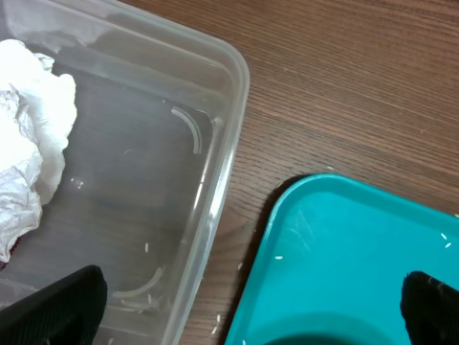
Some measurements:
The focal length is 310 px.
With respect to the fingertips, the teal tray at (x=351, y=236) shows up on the right side of the frame.
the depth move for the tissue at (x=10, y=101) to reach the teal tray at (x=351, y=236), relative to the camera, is farther
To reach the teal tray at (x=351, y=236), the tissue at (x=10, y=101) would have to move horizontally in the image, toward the right.
